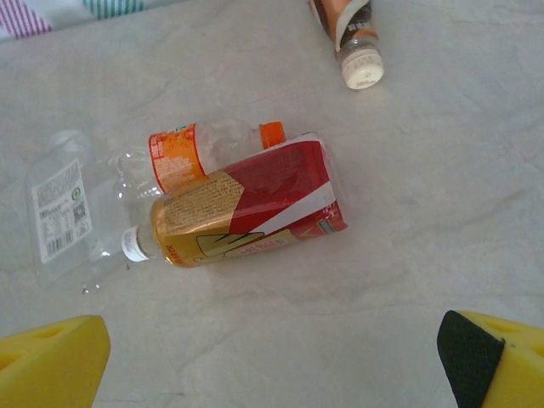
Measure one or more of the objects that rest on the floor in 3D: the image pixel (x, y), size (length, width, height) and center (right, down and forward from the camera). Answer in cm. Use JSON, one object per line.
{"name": "clear plastic container", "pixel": [283, 195], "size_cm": [17.7, 5.9, 6.6], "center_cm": [-3.4, 1.5, 26.1]}

